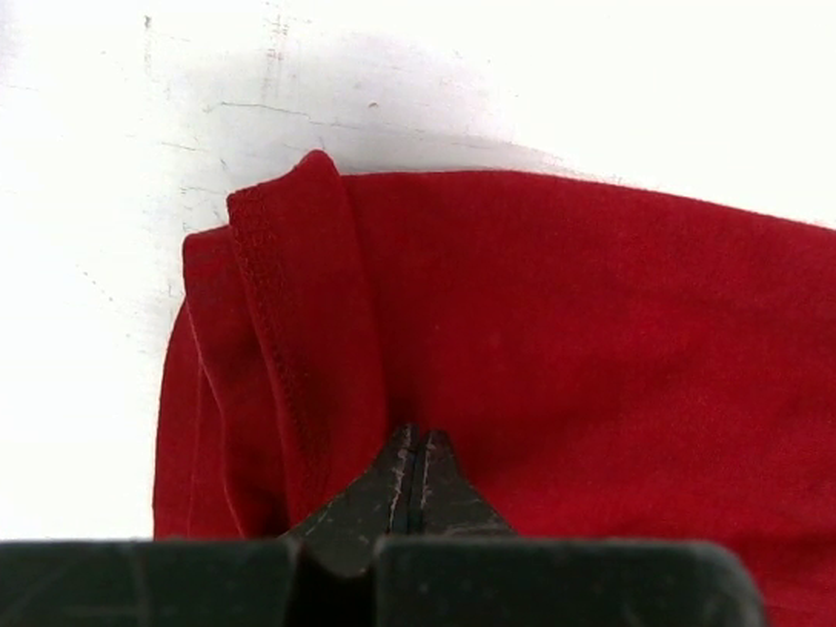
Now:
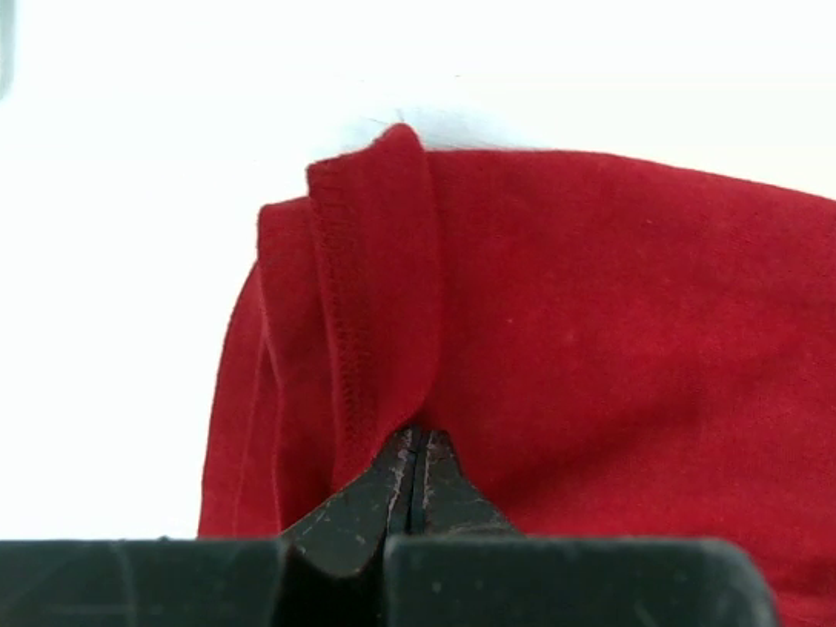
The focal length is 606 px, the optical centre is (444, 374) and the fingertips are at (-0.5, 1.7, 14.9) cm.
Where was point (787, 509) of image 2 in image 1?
[707, 491]
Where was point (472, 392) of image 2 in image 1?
[406, 397]
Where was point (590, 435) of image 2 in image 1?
[520, 432]
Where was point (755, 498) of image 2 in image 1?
[678, 483]
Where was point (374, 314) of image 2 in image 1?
[306, 334]
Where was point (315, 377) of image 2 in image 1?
[255, 398]
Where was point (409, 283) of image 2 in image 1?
[332, 303]
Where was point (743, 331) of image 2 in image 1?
[653, 329]
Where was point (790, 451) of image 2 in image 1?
[705, 438]
